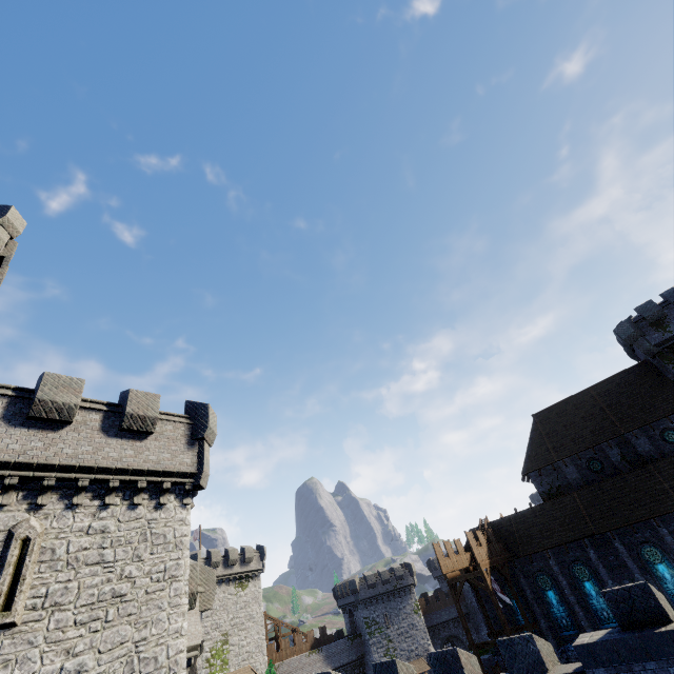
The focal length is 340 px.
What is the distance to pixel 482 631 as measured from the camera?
54.2 meters

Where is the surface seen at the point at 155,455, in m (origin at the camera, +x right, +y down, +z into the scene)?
(-7.84, 5.11, 14.55)

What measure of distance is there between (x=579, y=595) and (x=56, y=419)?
1429 inches

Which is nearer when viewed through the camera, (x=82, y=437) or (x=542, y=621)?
(x=82, y=437)

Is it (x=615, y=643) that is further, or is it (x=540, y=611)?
(x=540, y=611)

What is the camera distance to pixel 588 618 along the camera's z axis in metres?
25.3

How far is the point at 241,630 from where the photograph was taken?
4184 cm

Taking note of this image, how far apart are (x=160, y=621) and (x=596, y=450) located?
115 feet

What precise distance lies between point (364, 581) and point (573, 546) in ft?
123

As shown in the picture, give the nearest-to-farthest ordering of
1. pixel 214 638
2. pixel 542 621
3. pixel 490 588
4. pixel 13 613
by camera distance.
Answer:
pixel 13 613
pixel 490 588
pixel 542 621
pixel 214 638

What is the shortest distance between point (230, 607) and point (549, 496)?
39.9 meters

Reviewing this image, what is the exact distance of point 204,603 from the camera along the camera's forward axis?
18.2m

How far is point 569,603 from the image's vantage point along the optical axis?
26.2 m

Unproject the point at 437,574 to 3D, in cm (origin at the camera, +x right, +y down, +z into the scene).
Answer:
(1934, 4567, 6481)

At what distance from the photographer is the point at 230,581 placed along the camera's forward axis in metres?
44.0

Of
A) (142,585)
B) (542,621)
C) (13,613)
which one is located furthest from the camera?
(542,621)

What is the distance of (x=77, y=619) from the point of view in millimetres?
10453

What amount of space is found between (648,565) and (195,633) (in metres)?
30.3

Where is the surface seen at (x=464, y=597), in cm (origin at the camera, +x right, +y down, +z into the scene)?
(2220, 4522, 5847)

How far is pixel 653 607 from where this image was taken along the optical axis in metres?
9.80

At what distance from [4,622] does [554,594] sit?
3447 cm

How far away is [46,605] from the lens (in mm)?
10188
